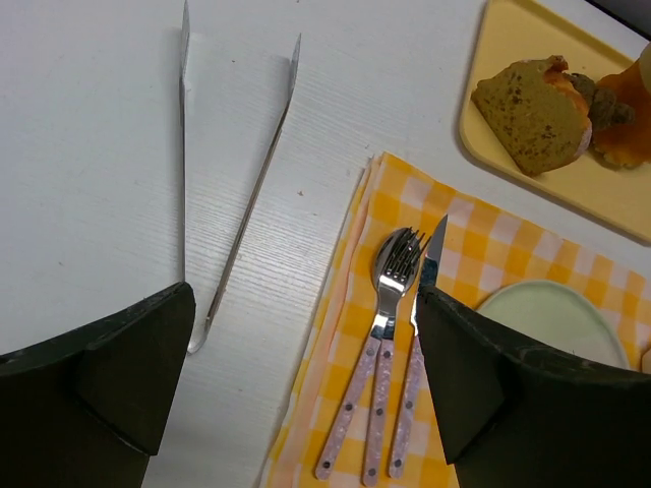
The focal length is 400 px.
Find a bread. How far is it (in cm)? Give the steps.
Position in the image: (532, 107)
Opposite edges: (511, 65), (564, 165)
Apparent span = √((564 - 511)² + (165 - 65)²) = 113 px
Real span ≈ 10.9 cm
Depth = focal length × real span / apparent span = 400 × 10.9 / 113 = 38.6 cm
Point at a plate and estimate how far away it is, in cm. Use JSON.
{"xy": [545, 310], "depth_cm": 39.2}
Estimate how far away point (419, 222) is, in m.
0.372
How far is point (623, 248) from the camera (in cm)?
44.9
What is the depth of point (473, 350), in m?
0.093
